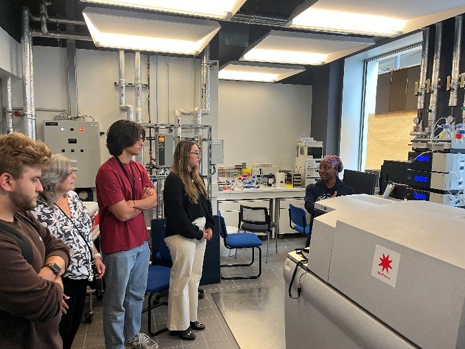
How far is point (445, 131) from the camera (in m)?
3.20
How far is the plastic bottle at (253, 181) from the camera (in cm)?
546.3
